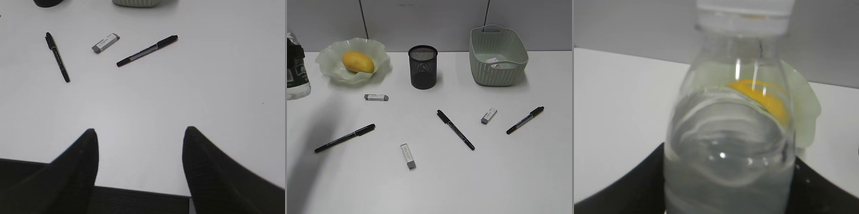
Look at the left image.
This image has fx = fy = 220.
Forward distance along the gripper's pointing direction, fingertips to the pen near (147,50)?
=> 13.1 inches
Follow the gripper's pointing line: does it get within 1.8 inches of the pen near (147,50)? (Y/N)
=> Y
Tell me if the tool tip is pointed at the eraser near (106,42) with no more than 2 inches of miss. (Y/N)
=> N
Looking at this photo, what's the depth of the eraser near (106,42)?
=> 17.5 inches
